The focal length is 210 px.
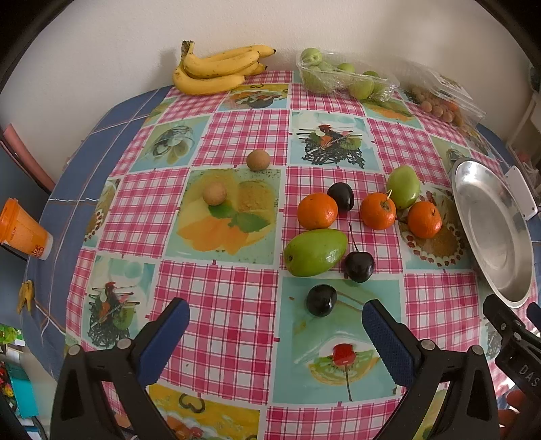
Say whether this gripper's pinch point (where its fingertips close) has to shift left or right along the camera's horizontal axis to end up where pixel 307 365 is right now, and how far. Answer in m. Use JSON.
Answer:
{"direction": "right", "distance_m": 0.028}

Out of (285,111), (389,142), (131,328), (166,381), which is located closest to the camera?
(166,381)

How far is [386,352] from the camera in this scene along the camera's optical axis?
0.244 ft

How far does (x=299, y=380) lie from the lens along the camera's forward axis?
14.3 cm

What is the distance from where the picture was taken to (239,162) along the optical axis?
0.795 ft

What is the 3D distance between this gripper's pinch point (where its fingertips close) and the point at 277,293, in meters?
0.049

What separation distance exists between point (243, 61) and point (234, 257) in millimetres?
367

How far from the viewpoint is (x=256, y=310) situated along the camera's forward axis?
0.563ft

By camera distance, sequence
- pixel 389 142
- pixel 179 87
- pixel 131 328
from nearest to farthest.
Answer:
pixel 131 328 → pixel 389 142 → pixel 179 87

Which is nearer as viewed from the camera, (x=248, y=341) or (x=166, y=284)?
(x=248, y=341)

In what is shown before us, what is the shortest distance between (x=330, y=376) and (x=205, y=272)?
0.483 ft

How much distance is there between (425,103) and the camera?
0.933ft

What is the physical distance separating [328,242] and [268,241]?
0.199ft

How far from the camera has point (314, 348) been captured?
155 millimetres

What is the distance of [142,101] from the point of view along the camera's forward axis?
380 mm

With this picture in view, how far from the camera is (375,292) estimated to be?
171 millimetres

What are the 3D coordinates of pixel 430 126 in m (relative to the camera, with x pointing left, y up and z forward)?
(-0.296, 0.210, 0.265)

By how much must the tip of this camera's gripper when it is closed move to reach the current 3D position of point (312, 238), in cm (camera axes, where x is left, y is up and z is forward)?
(-3.1, 3.5, 3.3)

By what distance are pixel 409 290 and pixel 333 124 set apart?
24.3 cm

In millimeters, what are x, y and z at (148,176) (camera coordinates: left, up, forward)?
(176, 86, 245)

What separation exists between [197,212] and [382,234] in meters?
0.200

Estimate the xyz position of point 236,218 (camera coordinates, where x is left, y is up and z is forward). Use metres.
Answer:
(0.038, 0.021, 0.210)

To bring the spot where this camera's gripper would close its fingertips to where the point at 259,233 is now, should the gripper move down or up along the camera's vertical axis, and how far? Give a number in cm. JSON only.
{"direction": "up", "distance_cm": 4.0}

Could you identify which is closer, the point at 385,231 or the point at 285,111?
the point at 385,231

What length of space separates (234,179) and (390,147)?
0.222 meters

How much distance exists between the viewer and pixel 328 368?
146 mm

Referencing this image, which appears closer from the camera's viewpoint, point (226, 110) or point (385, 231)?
point (385, 231)
